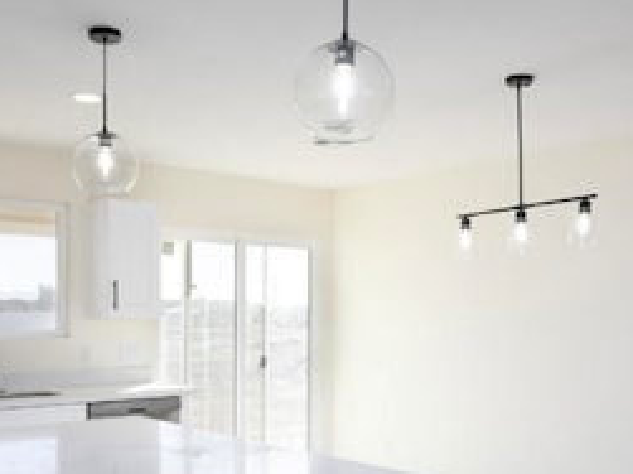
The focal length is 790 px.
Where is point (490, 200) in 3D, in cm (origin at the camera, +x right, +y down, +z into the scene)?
(124, -24, 571)

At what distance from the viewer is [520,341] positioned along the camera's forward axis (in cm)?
539

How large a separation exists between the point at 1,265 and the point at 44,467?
3.15m

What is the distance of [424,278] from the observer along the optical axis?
6148mm

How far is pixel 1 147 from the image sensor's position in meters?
5.23

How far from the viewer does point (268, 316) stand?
656 cm

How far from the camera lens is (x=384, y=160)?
576 cm

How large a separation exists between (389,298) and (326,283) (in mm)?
728

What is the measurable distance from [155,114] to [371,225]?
2.61 metres

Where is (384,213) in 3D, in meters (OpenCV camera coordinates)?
(0.56, -0.17, 6.56)

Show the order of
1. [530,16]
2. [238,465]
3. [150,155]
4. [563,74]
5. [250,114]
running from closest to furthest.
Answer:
[238,465], [530,16], [563,74], [250,114], [150,155]

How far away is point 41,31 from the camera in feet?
10.7

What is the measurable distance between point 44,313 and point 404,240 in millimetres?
2788

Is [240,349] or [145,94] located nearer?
[145,94]

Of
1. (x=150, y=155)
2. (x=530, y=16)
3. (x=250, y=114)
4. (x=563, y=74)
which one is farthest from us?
(x=150, y=155)

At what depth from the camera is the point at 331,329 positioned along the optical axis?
6.93 m

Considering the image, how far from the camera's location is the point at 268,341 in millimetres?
6531

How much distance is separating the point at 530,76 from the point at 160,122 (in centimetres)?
210

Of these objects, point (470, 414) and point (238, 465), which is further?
point (470, 414)

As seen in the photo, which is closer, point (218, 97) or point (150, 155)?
point (218, 97)

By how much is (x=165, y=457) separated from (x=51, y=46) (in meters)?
1.86

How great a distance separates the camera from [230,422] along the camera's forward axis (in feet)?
20.3

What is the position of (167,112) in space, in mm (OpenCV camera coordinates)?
(-819, -669, 4470)
